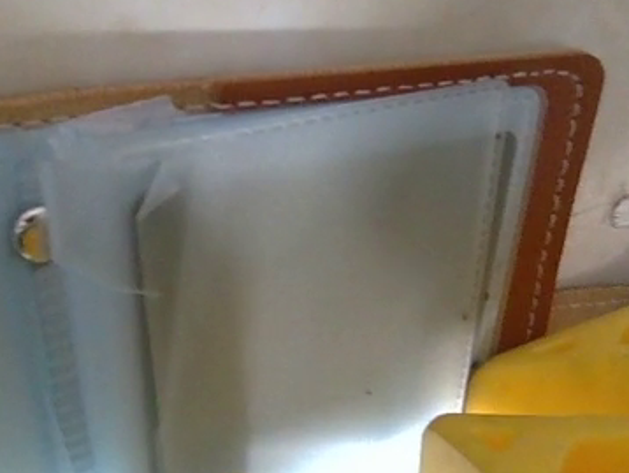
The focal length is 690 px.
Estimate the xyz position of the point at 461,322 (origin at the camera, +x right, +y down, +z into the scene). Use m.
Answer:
(0.022, 0.013, 0.109)

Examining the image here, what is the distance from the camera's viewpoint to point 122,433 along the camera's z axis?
0.09 m

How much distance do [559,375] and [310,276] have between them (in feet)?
0.14

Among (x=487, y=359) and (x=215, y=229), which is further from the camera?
(x=487, y=359)

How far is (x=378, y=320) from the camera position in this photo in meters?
0.10

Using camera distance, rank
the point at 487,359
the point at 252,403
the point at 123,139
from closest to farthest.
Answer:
the point at 123,139
the point at 252,403
the point at 487,359

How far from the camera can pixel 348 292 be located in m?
0.10

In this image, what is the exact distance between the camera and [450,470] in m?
0.09

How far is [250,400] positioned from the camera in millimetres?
94

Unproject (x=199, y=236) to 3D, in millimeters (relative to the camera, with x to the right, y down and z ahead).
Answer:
(-14, 0, 81)

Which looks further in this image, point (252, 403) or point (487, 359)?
point (487, 359)

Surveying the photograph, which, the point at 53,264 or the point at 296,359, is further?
the point at 296,359

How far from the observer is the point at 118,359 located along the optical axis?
82 millimetres

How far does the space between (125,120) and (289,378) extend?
0.139 ft

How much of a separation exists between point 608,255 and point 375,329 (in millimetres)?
52

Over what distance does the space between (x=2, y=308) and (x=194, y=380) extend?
26 millimetres

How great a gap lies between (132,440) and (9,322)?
0.02m

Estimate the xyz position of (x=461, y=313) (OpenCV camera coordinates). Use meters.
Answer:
(0.022, 0.012, 0.108)

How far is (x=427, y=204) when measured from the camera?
0.317 feet

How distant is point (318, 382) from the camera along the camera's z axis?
3.90 inches

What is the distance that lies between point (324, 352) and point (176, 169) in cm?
3.6

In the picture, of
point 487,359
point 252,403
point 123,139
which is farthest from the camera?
point 487,359

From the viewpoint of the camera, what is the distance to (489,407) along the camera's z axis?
0.12m
